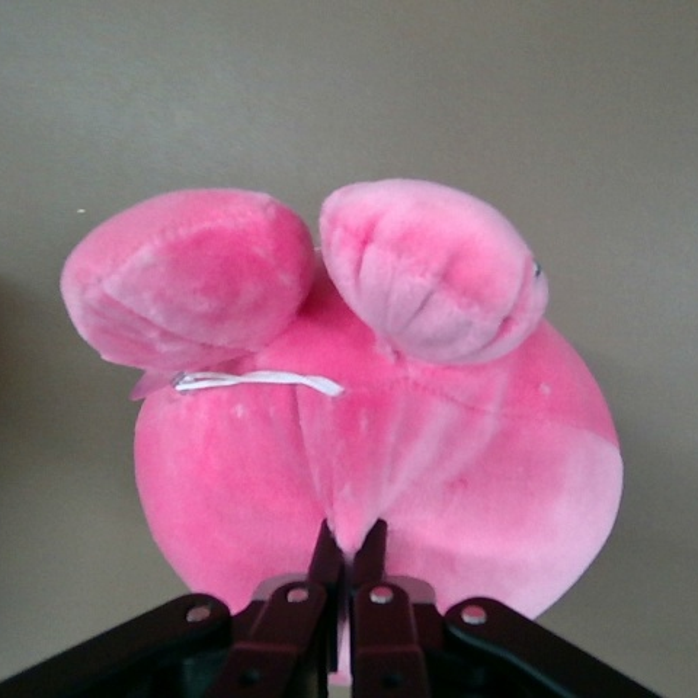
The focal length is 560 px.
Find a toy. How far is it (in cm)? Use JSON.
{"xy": [386, 377], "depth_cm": 15.8}
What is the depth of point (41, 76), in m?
0.295
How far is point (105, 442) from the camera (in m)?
0.323
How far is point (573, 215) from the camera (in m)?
0.306
